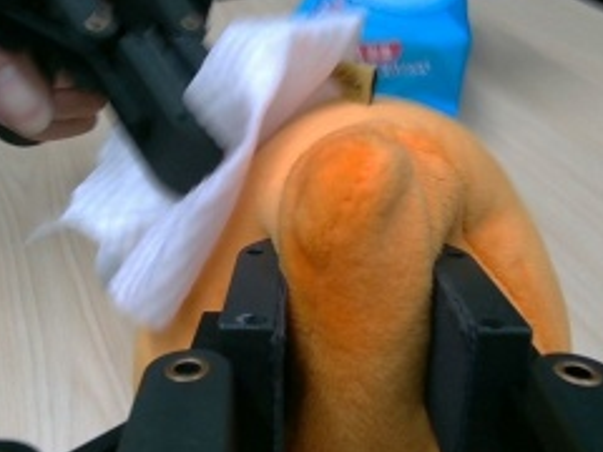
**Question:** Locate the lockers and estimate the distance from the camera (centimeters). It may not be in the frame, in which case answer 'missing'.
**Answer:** missing

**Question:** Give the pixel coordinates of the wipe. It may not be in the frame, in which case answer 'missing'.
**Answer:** (174, 249)

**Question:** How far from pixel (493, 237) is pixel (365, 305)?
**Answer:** 3.6 cm

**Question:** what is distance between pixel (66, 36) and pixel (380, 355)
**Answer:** 11.7 cm

